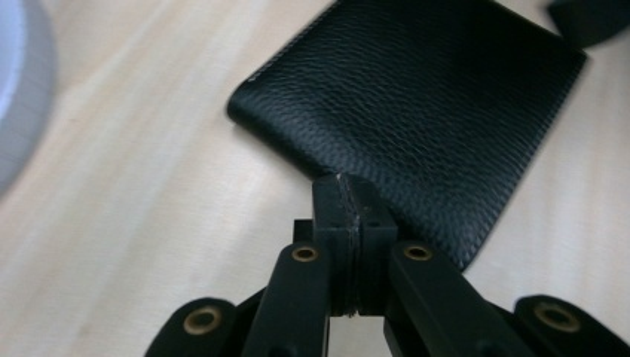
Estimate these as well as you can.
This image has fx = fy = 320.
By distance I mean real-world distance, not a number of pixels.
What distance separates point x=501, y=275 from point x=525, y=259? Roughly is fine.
Measured in 3D, the distance from point x=501, y=275 to point x=525, y=259 is 1 cm.
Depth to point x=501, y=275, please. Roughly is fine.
By my estimate, point x=501, y=275 is 12 cm from the camera.
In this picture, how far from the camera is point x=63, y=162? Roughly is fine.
From the viewpoint of this photo, point x=63, y=162 is 12 cm away.
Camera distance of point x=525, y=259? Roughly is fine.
Relative to the camera, point x=525, y=259 sits at a depth of 12 cm.
